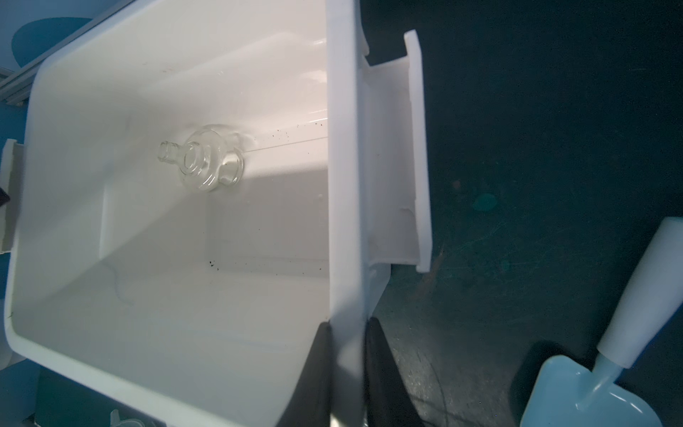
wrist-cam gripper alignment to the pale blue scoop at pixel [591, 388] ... 186 mm right, 114 mm down
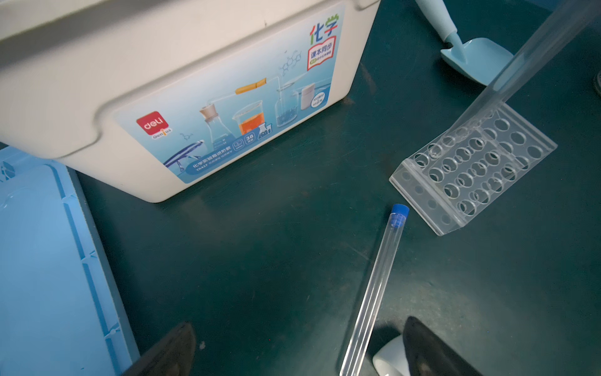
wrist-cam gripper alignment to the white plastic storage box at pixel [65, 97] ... 109 mm left, 86 mm up
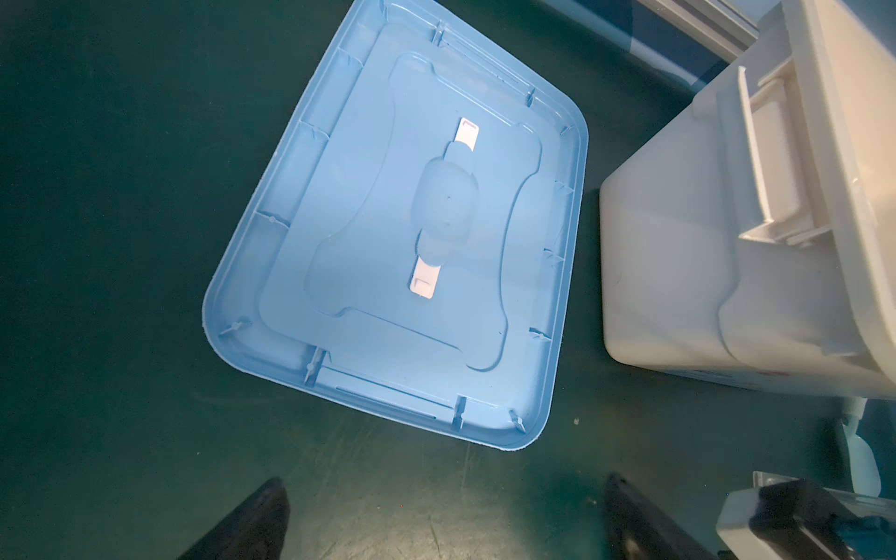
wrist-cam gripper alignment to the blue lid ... 26 mm left, 21 mm up
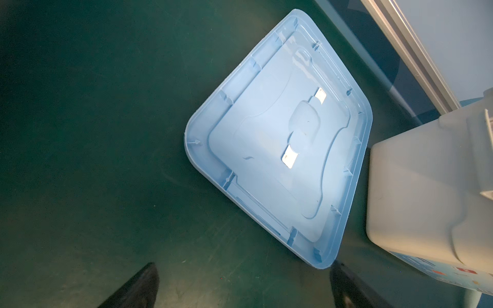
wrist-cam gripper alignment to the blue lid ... 48 mm right, 7 mm up
